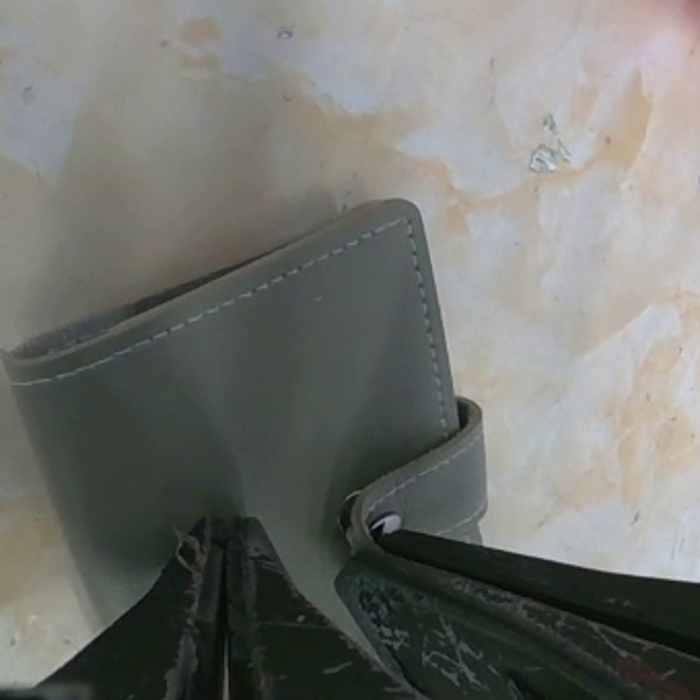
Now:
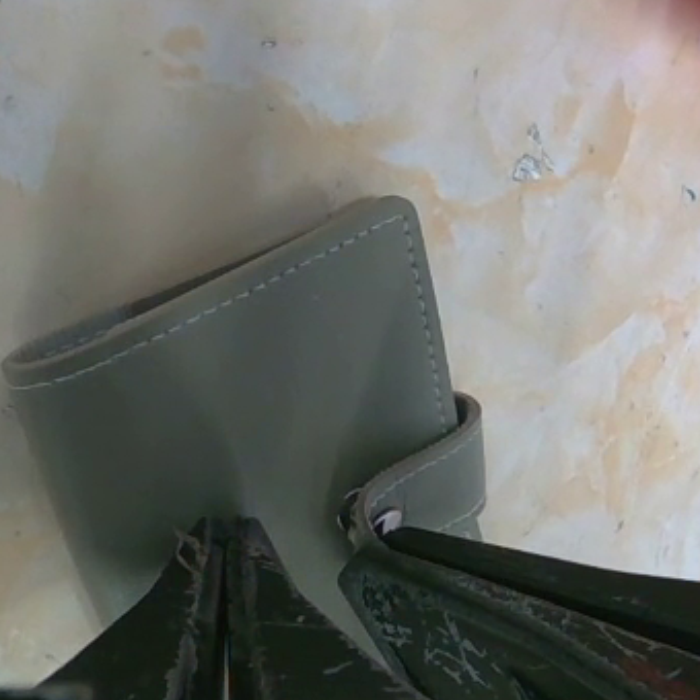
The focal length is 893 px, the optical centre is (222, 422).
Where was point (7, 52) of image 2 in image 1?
[26, 43]
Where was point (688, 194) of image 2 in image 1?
out of view
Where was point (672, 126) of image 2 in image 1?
[689, 116]
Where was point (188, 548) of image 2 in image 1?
on the gripper
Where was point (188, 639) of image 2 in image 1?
on the gripper
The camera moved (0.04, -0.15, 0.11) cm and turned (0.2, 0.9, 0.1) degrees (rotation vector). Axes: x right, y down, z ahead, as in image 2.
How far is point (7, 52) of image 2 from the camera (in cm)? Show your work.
Same point in image 1: (26, 43)
Lens distortion: small
Without the rotation = (26, 43) rotated by (-0.2, -0.9, -0.1) degrees = (11, 46)
Parallax in y = 46 - 52 = -6 px, too small to triangulate
Depth: about 12.7 cm
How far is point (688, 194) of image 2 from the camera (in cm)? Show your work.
Same point in image 1: out of view, so can't triangulate
Depth: about 21.6 cm
